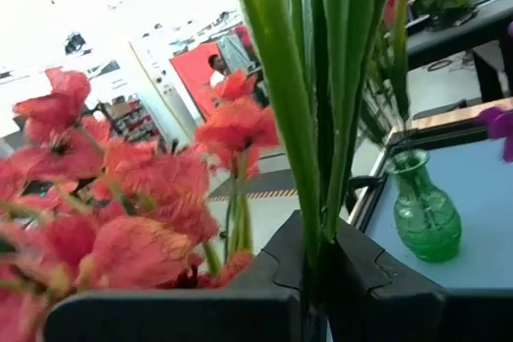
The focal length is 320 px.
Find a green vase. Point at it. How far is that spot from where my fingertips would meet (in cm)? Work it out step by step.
Where the fingertips would meet: pixel (314, 223), depth ≈ 11.0 cm
Green vase: pixel (425, 210), depth ≈ 36.6 cm
Ahead = object depth - fingertip depth = 36.6 - 11.0 = 25.6 cm
Right of the fingertips ≈ 15.2 cm
Down from the fingertips ≈ 3.0 cm
Straight-line distance = sqrt(ahead^2 + right^2 + down^2) = sqrt(25.6^2 + 15.2^2 + 3.0^2) = 29.9 cm
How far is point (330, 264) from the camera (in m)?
0.08
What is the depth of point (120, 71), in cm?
469.7
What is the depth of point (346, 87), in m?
0.07
